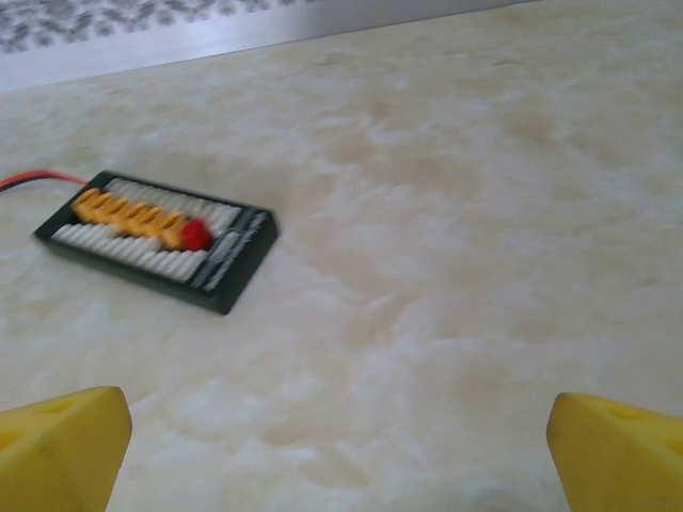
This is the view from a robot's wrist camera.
**So how far away from us is the spot at (x=244, y=411) in this picture?
A. 0.9 in B. 1.8 in C. 3.7 in D. 7.7 in**
D.

**Please estimate how far the spot at (x=190, y=483) lies from the spot at (x=418, y=141).
A. 18.2 in B. 10.2 in C. 32.3 in**
B.

**Is the spot at (x=121, y=444) nearer than 8 in to the camera or not?
A. No B. Yes**
B.

**Would you say the spot at (x=526, y=418) sits under 9 in away from the camera?
A. Yes B. No**
A.

**Determine whether the spot at (x=418, y=141) is positioned farther from the camera than the spot at (x=128, y=84).
A. Yes B. No**
B.

**How far does the spot at (x=190, y=483) lie from the point of view of this shot?
A. 7.0 in B. 2.2 in C. 1.3 in D. 3.9 in**
A.

